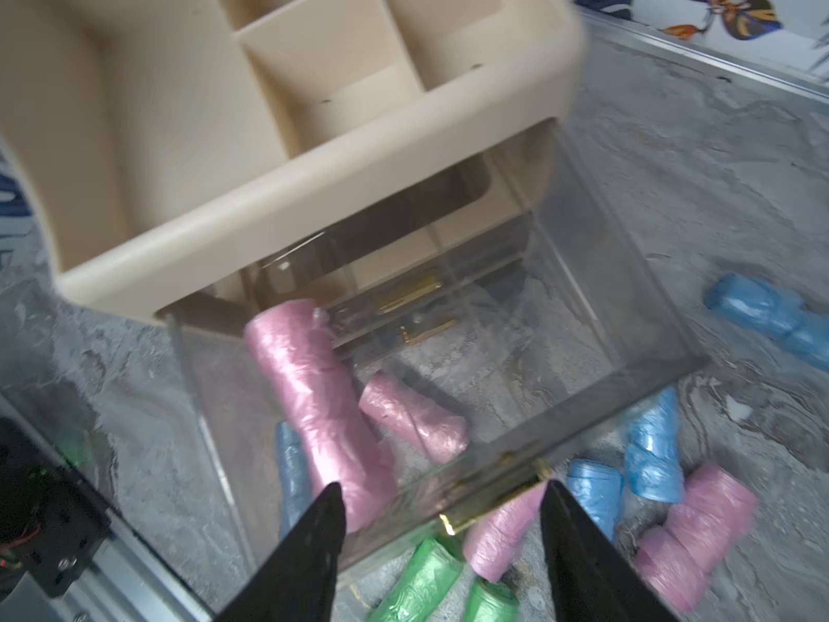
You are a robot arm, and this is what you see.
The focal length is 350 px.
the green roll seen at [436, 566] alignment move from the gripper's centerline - left: 10 mm, down: 213 mm
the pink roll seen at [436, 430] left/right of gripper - left
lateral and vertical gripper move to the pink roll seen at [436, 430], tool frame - left: 11 mm, down: 140 mm
